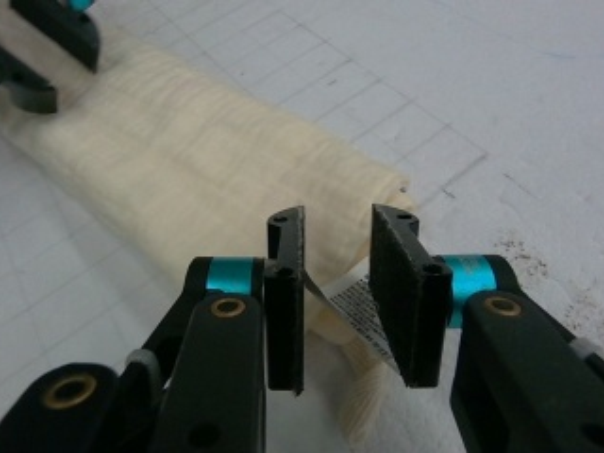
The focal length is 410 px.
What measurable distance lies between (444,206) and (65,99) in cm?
16.8

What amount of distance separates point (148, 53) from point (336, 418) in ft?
0.576

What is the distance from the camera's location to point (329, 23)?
207mm

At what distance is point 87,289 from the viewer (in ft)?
0.474

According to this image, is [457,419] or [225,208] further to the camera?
[225,208]

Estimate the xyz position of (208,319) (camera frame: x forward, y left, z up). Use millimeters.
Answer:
(65, 15, -15)

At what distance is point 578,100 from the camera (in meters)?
0.162

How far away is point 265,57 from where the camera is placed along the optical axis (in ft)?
0.654

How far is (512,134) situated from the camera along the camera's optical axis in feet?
0.515

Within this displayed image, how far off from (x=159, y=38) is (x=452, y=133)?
0.161 metres

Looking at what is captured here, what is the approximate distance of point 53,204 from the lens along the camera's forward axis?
0.167m

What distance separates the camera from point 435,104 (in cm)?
17.0

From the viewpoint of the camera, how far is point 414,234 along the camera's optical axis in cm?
8.8

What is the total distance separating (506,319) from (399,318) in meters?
0.023

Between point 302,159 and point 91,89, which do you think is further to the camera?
point 91,89

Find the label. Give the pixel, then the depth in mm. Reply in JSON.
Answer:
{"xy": [355, 302], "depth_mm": 113}

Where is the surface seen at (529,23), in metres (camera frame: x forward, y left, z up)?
(0.189, -0.105, 0.094)

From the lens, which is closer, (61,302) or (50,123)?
(61,302)
